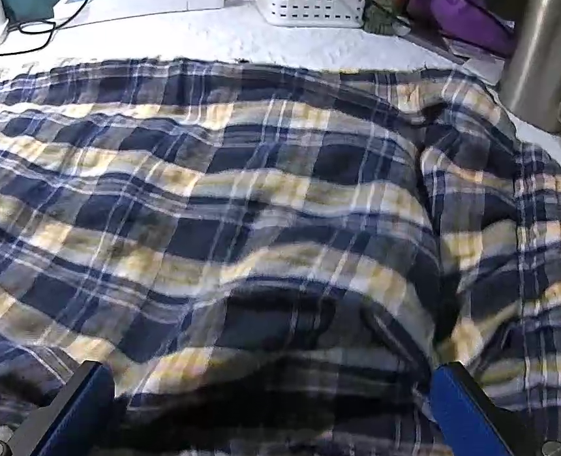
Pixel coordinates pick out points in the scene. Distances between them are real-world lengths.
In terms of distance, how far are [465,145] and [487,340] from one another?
0.276ft

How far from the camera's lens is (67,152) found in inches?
7.03

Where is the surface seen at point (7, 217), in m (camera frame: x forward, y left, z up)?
(0.149, 0.120, 0.006)

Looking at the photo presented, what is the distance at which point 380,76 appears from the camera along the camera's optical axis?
186 mm

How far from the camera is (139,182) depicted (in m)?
0.166

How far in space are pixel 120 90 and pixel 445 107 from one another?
0.570 feet

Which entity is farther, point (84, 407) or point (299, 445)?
point (299, 445)

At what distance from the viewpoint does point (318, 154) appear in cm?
16.5

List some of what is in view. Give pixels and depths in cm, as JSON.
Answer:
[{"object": "pants", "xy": [146, 212], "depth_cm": 15.6}]

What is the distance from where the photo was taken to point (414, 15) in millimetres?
392

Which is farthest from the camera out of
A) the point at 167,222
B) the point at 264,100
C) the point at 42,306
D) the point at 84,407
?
the point at 264,100

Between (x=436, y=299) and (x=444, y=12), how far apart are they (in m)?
0.336

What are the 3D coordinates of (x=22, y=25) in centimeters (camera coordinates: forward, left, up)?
(36.3, 30.2, 24.7)

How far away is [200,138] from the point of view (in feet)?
0.606

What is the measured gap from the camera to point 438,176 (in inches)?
6.17

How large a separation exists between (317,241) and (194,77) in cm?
11.7

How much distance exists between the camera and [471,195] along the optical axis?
146 millimetres

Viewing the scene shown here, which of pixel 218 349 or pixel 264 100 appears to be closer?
pixel 218 349
